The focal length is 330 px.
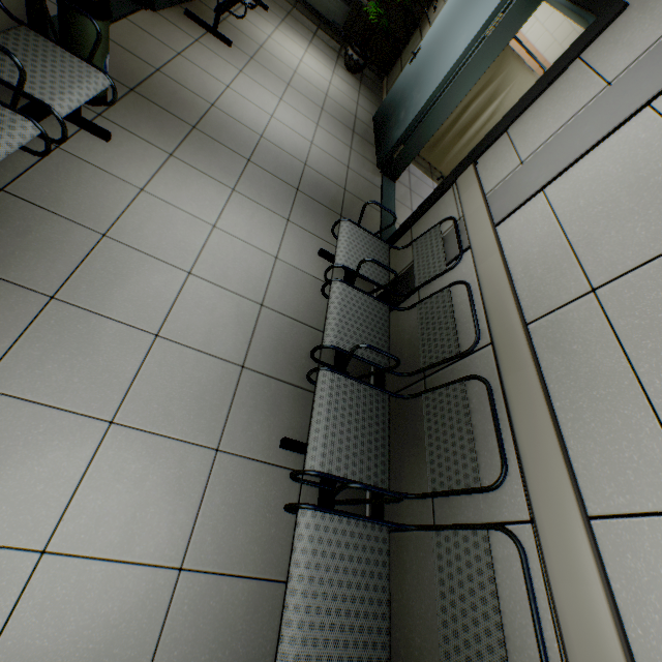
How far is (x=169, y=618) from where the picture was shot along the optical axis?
51.8 inches

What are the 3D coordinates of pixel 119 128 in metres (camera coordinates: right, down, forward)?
(-1.54, -1.47, 2.40)

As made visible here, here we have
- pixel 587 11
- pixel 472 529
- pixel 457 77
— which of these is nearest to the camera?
pixel 472 529

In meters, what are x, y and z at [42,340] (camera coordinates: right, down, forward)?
(-1.34, 0.05, 1.54)

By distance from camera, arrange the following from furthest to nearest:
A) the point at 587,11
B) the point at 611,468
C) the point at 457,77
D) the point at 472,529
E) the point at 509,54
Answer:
1. the point at 509,54
2. the point at 457,77
3. the point at 587,11
4. the point at 472,529
5. the point at 611,468

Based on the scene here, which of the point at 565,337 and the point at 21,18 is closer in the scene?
the point at 565,337

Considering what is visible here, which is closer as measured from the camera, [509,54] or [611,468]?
[611,468]

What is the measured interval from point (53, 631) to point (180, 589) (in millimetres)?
408

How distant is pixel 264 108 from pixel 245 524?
3.95m

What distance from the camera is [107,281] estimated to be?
1.83 meters

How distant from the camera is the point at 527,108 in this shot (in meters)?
2.21

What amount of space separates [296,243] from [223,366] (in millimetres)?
1333

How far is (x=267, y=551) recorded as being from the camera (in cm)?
160

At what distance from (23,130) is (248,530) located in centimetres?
212

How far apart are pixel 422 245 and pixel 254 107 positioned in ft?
8.29

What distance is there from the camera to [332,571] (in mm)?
1271

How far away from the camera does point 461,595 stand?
4.07ft

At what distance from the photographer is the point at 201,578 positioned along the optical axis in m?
1.42

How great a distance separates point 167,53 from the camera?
3.17 metres

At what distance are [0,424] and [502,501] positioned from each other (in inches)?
80.8

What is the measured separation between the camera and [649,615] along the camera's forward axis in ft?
2.93

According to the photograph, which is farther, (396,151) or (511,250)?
(396,151)

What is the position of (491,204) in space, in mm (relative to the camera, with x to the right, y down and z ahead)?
(1027, -809, 2113)
